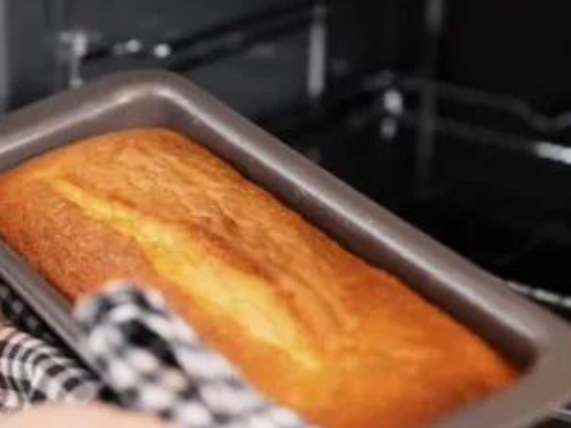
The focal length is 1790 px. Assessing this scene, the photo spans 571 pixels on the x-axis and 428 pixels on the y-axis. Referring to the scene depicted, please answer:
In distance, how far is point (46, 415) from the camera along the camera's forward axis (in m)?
0.68

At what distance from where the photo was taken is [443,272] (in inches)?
31.3

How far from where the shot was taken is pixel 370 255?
0.83 metres

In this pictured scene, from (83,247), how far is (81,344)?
0.12 metres

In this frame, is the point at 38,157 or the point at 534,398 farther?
the point at 38,157

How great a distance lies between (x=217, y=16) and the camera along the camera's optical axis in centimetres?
125

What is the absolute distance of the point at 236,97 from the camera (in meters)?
1.27

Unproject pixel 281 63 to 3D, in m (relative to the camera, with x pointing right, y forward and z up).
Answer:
(0.00, 1.31, 0.11)

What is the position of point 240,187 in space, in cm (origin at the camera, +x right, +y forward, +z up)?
(-2, 89, 1)

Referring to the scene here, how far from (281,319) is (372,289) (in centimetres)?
4

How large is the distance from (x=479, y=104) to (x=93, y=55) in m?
0.35

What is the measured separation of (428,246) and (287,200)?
10 cm

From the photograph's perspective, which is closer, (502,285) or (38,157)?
(502,285)

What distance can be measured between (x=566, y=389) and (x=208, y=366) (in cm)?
14

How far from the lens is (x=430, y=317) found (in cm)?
78

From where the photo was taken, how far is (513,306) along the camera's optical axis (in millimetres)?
764

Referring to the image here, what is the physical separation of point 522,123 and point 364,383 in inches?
25.5

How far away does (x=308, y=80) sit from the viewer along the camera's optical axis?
134cm

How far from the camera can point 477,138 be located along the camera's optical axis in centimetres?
140

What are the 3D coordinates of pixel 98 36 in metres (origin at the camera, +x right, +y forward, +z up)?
(-0.12, 1.17, 0.12)
